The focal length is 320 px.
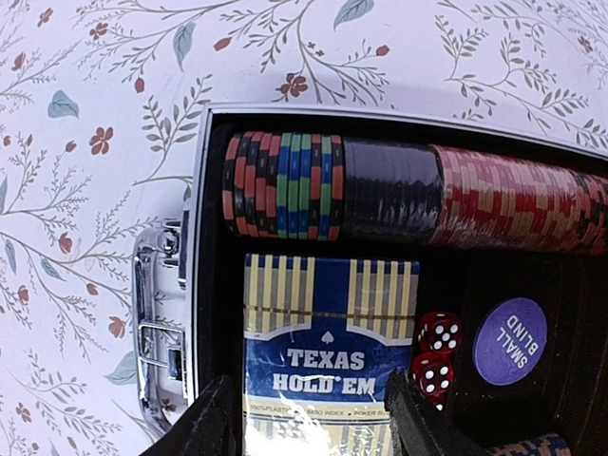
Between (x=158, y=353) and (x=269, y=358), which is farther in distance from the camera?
(x=158, y=353)

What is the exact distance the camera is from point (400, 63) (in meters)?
0.148

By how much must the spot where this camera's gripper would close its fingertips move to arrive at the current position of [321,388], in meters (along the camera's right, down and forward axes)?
(0.005, 0.009, 0.019)

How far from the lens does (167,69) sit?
149 mm

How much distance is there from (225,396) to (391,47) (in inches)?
6.75

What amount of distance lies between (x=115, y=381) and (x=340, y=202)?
0.502 feet

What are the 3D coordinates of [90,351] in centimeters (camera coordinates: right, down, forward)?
(-11.9, 6.9, 14.3)

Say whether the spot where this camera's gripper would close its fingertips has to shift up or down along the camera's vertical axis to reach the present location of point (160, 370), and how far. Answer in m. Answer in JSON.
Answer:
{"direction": "down", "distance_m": 0.021}

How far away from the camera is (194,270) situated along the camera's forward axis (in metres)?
0.110

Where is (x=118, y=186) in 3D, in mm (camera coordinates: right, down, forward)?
(-96, -20, 146)

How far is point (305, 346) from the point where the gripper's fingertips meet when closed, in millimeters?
22

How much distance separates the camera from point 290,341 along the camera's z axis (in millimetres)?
114

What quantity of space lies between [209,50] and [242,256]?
0.113 metres

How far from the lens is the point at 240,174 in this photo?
0.334 ft

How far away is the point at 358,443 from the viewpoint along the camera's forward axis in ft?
0.366

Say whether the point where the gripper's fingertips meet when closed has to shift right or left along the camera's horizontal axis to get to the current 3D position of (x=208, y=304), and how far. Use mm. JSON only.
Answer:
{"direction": "left", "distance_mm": 36}

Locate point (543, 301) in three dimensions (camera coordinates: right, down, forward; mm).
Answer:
(124, 39, 135)

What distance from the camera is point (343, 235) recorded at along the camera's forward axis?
0.110 meters

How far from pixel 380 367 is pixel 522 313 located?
0.273 feet

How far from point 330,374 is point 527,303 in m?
0.105

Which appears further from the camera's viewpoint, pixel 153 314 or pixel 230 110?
pixel 153 314

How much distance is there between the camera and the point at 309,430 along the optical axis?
11.2cm

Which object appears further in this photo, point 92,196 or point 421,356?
point 92,196

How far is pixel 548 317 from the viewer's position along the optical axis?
13.4cm

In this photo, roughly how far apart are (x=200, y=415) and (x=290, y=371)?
5.0 cm
